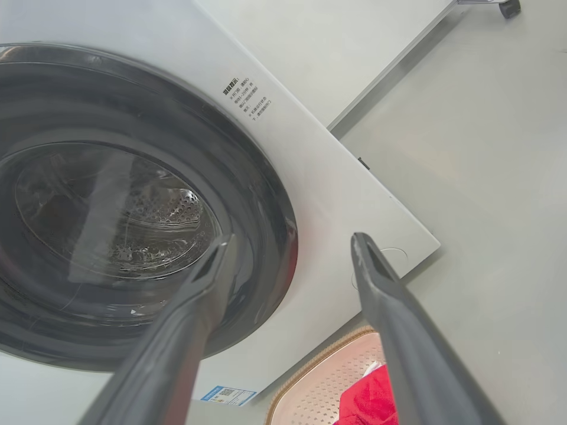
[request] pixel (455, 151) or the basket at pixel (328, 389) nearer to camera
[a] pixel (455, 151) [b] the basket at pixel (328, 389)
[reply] b
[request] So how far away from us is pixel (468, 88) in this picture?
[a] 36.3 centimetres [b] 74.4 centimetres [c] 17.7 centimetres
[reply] b
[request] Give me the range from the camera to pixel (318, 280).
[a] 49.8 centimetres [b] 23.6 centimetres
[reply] a
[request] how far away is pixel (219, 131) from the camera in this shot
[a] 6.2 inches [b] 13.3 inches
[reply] b
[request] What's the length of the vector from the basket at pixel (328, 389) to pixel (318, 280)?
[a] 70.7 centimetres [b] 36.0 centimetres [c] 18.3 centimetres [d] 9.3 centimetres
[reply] c
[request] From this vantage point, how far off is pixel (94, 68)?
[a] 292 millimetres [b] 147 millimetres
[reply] a
